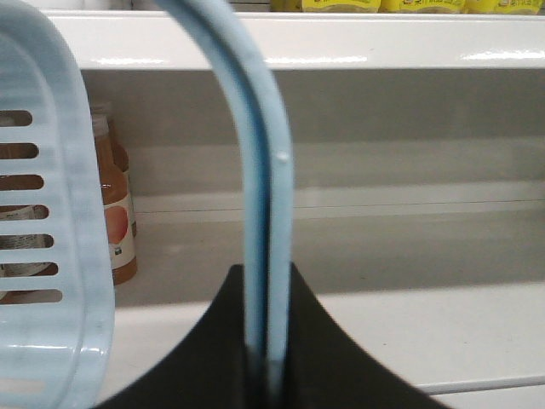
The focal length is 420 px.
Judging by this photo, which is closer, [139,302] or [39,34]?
[39,34]

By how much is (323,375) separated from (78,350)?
216mm

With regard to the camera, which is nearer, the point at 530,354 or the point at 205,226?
the point at 530,354

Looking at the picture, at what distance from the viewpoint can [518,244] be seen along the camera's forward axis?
0.604 metres

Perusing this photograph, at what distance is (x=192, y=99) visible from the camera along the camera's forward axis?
594 mm

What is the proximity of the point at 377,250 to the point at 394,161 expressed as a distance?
144mm

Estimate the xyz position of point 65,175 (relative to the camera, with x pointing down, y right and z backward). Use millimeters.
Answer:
(-7, -105, -224)

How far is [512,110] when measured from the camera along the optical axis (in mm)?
622

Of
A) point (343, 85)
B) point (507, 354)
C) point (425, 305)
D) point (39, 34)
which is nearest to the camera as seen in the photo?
point (39, 34)

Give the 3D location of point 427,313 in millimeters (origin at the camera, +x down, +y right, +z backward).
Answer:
(136, 178, -461)

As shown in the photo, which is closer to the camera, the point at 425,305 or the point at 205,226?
the point at 425,305

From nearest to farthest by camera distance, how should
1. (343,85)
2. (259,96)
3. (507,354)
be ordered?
(259,96)
(507,354)
(343,85)

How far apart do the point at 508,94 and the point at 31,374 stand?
0.657 metres

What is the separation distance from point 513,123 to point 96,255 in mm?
625

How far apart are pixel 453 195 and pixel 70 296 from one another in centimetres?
59.6

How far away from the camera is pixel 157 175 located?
0.637m

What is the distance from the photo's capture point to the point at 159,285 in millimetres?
506

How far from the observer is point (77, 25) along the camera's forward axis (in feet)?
0.700

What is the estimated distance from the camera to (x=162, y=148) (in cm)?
62.0

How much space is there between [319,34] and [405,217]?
0.494 m

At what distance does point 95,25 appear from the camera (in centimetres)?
21.4

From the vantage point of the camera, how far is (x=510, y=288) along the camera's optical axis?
19.82 inches

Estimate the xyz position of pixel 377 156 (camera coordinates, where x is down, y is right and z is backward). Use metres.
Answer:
(-0.048, 0.172, -0.634)
